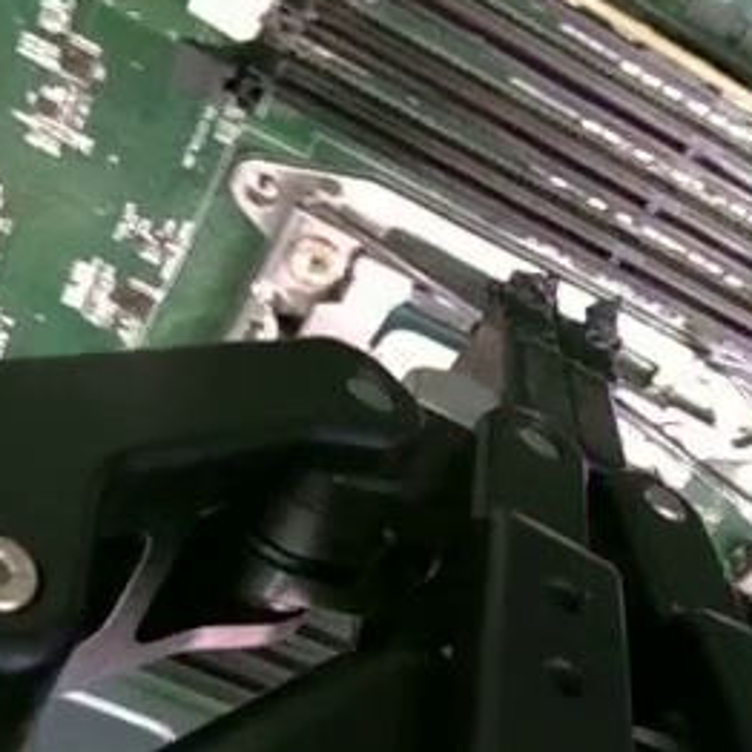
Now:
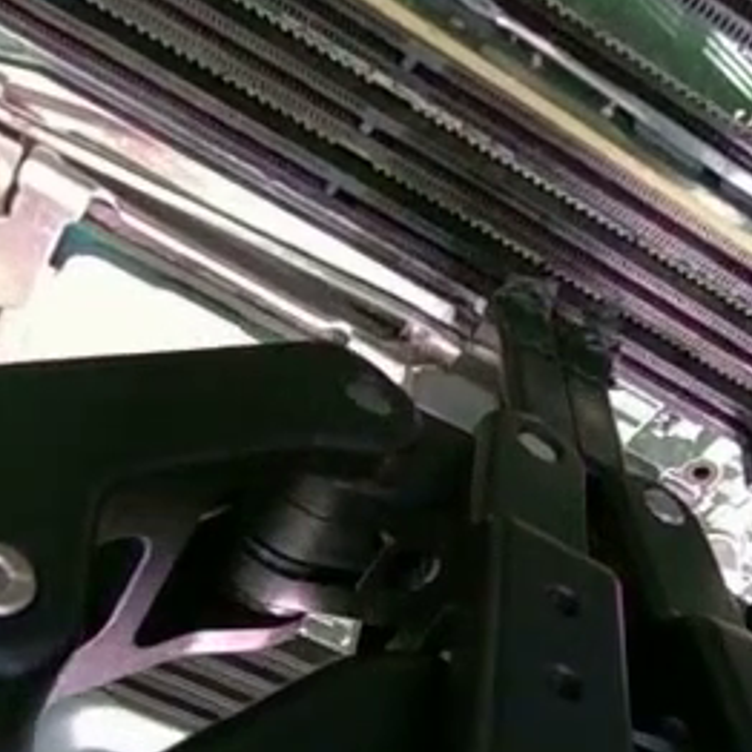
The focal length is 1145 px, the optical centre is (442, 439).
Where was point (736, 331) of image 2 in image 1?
out of view
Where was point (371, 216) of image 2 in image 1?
[646, 282]
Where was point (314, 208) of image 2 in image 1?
[594, 278]
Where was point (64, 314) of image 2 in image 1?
hidden
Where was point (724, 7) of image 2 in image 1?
out of view
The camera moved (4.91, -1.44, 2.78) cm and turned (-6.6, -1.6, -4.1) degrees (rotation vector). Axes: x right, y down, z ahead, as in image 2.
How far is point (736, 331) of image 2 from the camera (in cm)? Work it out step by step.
In image 1: out of view, so can't triangulate
Estimated depth ≈ 15.6 cm
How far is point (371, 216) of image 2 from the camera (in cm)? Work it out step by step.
In image 1: (646, 282)
Lens distortion: small
Corrected for the turn = (646, 282) rotated by (6.6, 1.6, 4.1) degrees = (700, 160)
Parallax in x = 700 - 371 = 329 px
Pixels from centre = 700 - 442 = 258 px
Depth = (focal length · move right - pixels from centre · move ahead) / parallax = (1145 · 4.91 - 258 · 2.78) / 329 = (5621.95 - 717.24) / 329 = 4904.71 / 329 = 14.9 cm
